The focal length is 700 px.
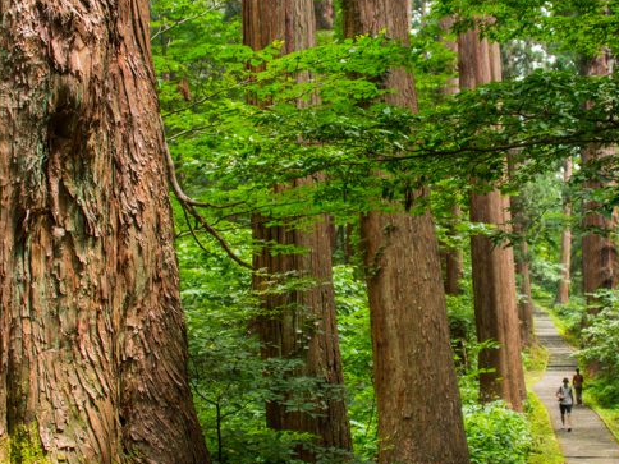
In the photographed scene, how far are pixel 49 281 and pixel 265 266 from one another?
167 inches

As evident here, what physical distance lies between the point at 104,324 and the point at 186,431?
0.71 meters

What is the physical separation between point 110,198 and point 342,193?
2.65 metres

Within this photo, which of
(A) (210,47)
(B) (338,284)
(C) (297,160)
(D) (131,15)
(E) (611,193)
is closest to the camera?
(D) (131,15)

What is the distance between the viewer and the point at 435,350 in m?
8.50

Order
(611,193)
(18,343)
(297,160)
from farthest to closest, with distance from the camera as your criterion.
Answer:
(297,160) > (611,193) > (18,343)

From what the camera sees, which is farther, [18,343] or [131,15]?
[131,15]

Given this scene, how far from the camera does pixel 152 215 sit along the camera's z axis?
12.0ft

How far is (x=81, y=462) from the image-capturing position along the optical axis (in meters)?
3.14

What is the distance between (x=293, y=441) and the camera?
5.77m

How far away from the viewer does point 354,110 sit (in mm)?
5978

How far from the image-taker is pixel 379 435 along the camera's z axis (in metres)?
8.59

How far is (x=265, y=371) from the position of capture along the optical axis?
599 centimetres

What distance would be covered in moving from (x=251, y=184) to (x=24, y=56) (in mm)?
2788

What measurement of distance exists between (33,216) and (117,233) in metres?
0.40

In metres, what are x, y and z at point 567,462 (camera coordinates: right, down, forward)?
(5.06, 4.51, 13.50)

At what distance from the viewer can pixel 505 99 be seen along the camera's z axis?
16.5ft

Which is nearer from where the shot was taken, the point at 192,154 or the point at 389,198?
the point at 389,198

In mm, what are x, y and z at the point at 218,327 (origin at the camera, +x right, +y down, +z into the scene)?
(-769, 811, 5975)

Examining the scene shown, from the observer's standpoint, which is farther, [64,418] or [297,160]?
[297,160]

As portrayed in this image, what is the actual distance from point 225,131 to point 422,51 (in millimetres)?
1936

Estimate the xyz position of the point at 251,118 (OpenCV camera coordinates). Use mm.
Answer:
(-514, -1020, 6263)

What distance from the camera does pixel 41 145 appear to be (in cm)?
322
